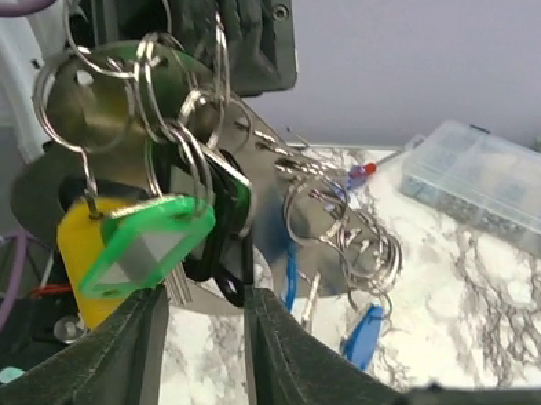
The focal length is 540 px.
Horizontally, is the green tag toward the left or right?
left
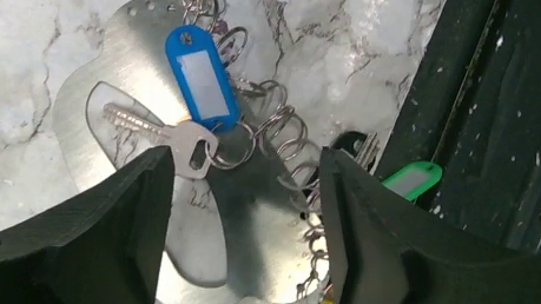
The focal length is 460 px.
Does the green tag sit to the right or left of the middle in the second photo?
right
